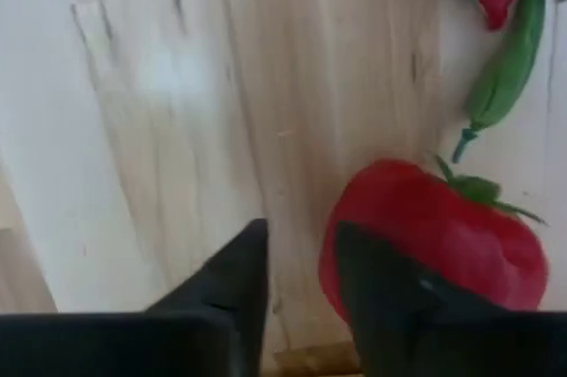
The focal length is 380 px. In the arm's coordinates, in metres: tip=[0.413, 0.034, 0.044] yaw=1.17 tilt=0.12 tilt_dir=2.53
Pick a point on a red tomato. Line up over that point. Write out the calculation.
Red tomato: pixel (472, 242)
Where the gripper would land: (289, 192)
Error right in the picture ≈ 0.051 m
Error up in the picture ≈ -0.002 m
Picture right, in the arm's axes = (cos(yaw), sin(yaw)) = (cos(1.17), sin(1.17)) = (0.390, 0.921)
Picture up, in the arm's axes = (-sin(yaw), cos(yaw)) = (-0.921, 0.390)
Move = error right × picture right + error up × picture up = 0.051 × (0.390, 0.921) + (-0.002) × (-0.921, 0.390) = (0.022, 0.046) m
Goal = tip + move = (0.413, 0.034) + (0.022, 0.046) = (0.435, 0.080) m
Distance to move = √(0.022² + 0.046²) = 0.051 m
Lined up before the move (within 0.02 m)? 0.051 ≥ 0.02, so no
